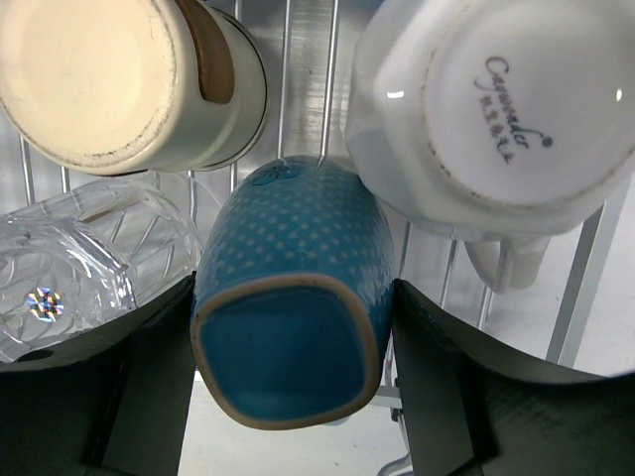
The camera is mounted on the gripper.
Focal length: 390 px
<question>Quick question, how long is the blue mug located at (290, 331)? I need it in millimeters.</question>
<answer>92 mm</answer>
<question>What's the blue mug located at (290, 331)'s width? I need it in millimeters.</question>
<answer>58 mm</answer>
